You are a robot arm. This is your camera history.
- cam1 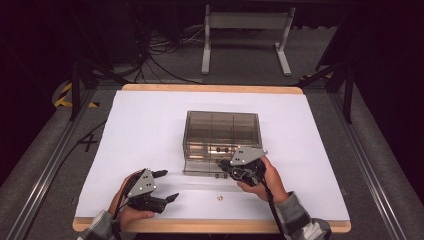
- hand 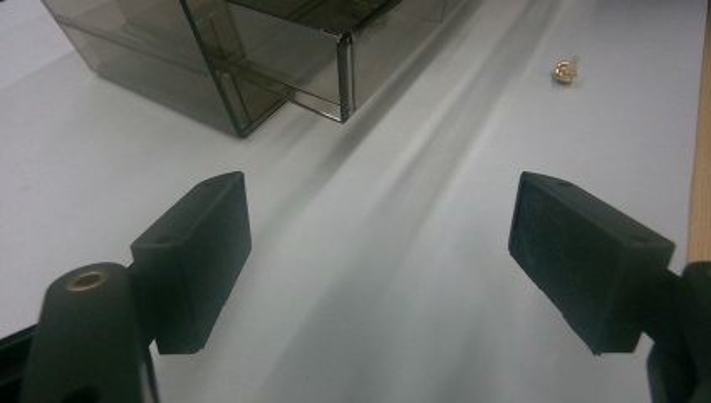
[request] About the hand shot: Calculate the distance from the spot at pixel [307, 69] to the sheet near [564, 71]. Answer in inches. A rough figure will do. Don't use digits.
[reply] five inches
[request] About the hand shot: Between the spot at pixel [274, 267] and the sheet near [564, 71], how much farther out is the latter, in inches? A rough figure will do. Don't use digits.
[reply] two inches
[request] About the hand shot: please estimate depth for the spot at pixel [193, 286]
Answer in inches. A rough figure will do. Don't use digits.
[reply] three inches
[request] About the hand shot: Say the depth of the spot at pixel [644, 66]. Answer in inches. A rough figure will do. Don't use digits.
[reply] eight inches
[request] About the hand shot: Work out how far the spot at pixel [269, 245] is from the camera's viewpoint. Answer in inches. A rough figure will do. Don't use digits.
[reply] five inches
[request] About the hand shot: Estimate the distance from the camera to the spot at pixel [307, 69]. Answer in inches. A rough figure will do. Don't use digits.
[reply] five inches
